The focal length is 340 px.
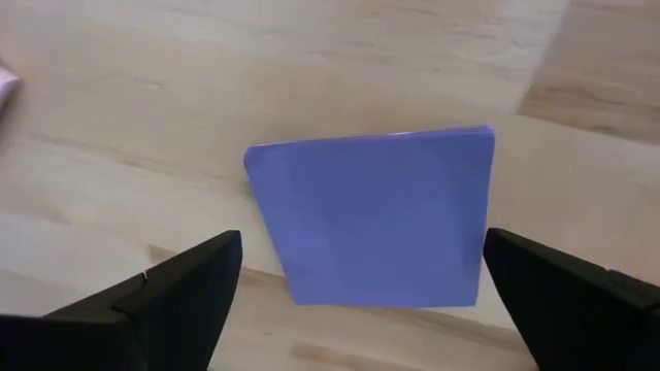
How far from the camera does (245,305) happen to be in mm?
156

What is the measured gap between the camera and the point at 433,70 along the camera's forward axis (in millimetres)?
91

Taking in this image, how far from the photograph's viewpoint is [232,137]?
110 millimetres

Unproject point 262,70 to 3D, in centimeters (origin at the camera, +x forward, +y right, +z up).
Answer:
(9.7, -2.2, 3.3)

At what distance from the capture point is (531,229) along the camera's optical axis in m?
0.115

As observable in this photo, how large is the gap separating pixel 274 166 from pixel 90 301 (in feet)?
0.193

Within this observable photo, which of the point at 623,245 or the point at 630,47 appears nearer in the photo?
the point at 630,47

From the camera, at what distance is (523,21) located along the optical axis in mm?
82

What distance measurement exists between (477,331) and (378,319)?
1.71 inches

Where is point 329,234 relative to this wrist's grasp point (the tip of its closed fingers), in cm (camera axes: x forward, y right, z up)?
(1.0, -1.3, 0.1)

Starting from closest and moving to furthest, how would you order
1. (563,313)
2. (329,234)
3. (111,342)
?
1. (111,342)
2. (563,313)
3. (329,234)

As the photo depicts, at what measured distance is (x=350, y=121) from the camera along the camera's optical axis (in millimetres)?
102

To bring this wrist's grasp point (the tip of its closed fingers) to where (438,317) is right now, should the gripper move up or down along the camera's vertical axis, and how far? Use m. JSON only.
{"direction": "down", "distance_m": 0.039}

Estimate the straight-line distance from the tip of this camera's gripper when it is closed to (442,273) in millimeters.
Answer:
35

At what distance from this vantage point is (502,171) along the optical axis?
0.343ft

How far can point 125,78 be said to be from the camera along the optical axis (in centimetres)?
10.4

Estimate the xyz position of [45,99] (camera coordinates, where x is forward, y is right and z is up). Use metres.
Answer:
(0.112, -0.098, 0.029)

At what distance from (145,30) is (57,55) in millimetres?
33

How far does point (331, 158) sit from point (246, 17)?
0.149 ft

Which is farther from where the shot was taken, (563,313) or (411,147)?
(411,147)

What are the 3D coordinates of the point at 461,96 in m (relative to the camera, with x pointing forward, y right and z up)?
(0.094, 0.035, 0.025)

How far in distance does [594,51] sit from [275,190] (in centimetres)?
9.7

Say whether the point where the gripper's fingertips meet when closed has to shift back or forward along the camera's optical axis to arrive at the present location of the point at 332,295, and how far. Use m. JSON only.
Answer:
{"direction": "forward", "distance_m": 0.029}

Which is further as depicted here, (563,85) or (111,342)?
(563,85)

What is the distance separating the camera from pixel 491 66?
89 millimetres

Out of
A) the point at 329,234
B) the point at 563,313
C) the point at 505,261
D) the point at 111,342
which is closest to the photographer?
the point at 111,342

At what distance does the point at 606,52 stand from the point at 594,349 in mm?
71
